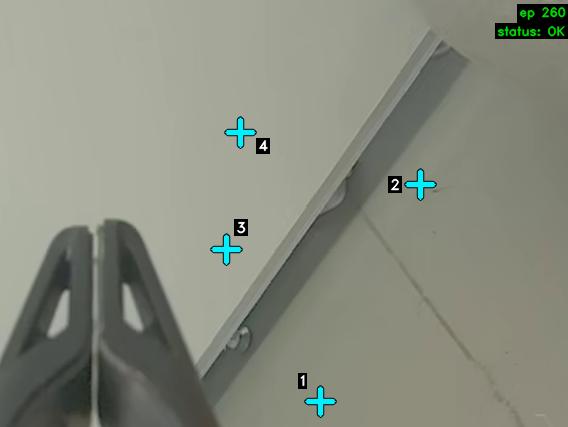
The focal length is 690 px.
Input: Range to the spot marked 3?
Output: 0.86 m
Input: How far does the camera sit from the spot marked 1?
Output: 0.87 m
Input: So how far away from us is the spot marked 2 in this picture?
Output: 0.84 m
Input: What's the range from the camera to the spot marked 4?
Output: 0.79 m
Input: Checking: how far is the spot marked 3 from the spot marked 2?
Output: 0.23 m
